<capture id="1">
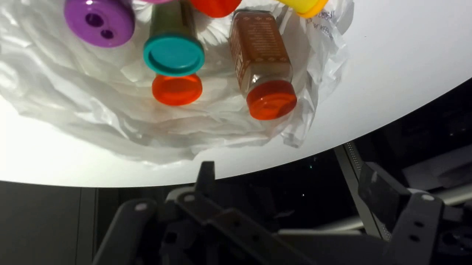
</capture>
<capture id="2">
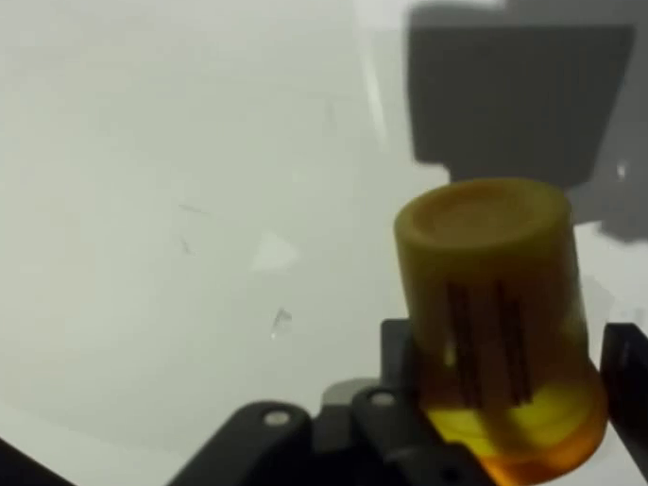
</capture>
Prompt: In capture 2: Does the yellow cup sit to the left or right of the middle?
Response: right

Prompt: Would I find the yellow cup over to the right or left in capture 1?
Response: right

